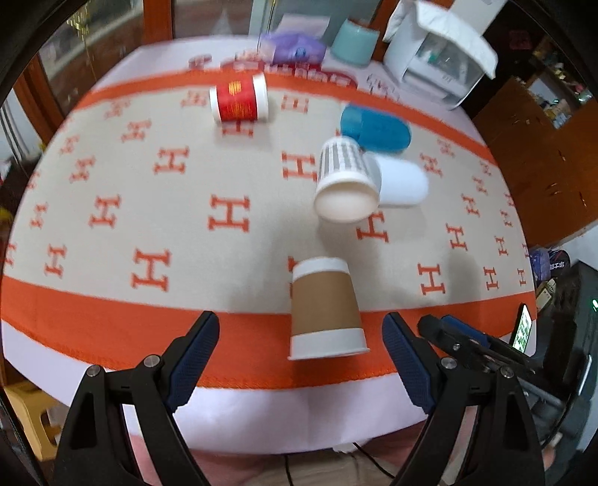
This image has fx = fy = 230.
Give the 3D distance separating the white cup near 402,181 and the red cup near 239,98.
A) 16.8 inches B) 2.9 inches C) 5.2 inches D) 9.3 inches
D) 9.3 inches
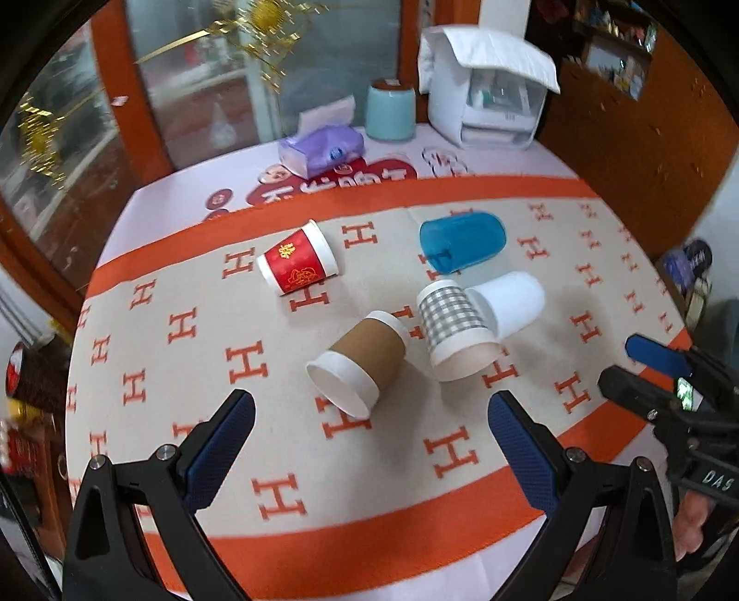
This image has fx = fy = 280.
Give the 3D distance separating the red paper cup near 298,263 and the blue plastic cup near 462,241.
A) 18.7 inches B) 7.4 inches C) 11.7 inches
B) 7.4 inches
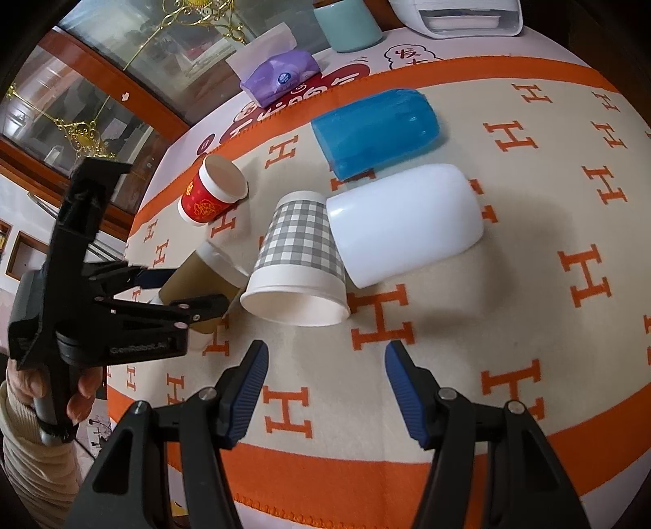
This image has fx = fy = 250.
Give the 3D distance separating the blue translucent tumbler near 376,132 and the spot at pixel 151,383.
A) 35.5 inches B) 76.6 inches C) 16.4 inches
C) 16.4 inches
